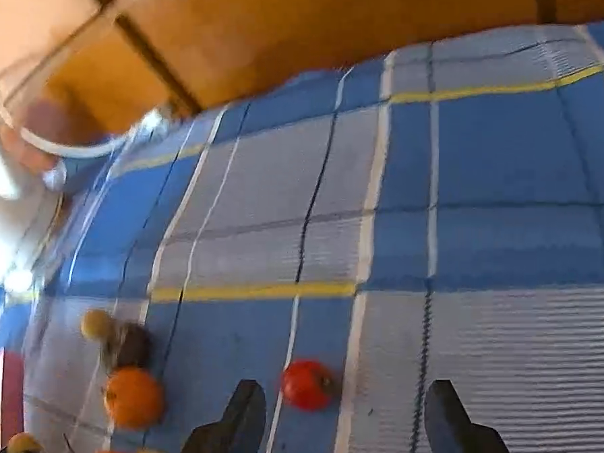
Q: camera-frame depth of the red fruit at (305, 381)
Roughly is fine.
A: Approximately 19cm
